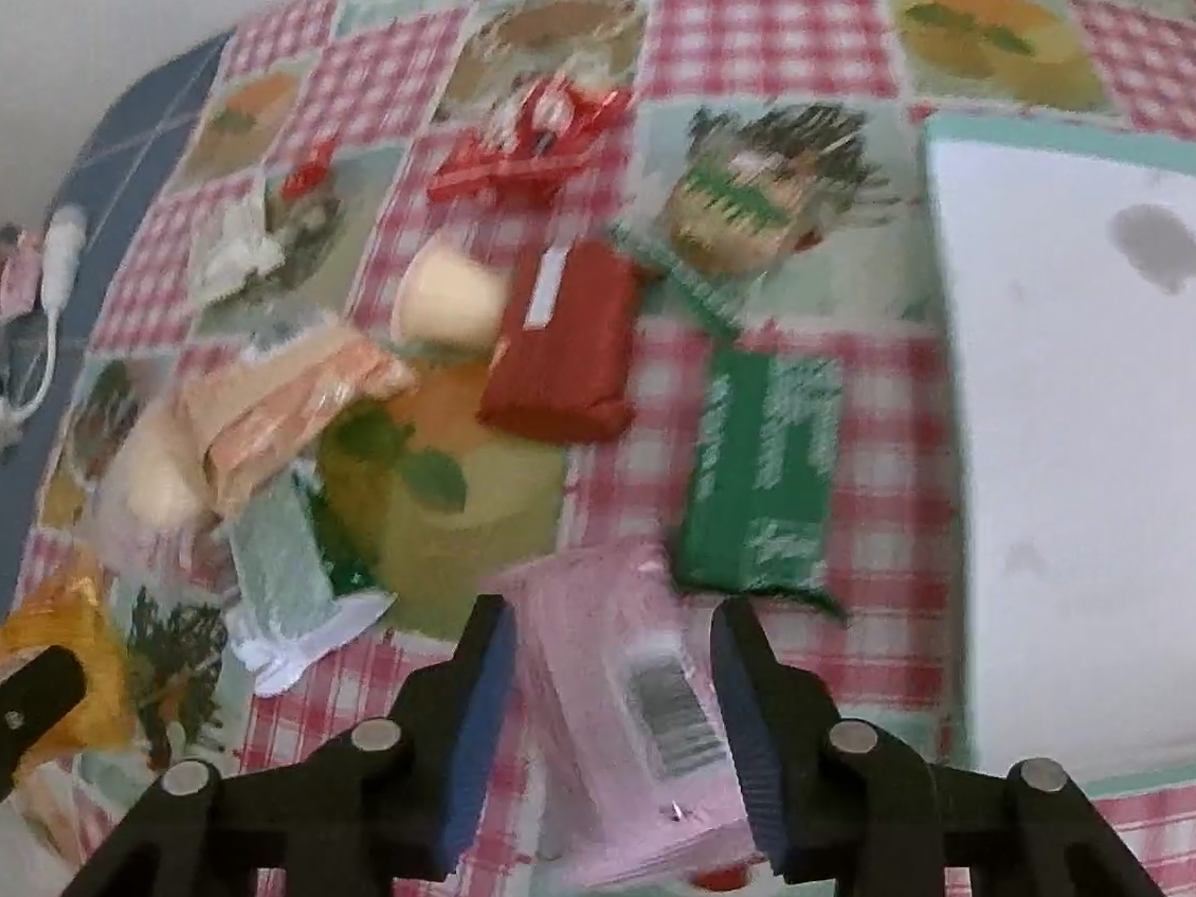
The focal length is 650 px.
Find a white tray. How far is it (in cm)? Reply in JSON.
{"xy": [1167, 425], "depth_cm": 16.8}
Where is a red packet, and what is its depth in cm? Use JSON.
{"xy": [566, 342], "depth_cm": 21.1}
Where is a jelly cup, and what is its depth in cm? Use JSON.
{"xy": [448, 299], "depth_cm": 22.7}
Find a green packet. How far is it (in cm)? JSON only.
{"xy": [766, 467], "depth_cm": 18.0}
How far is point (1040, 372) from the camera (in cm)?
18.8
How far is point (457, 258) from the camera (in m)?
0.229
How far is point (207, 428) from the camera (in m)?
0.197
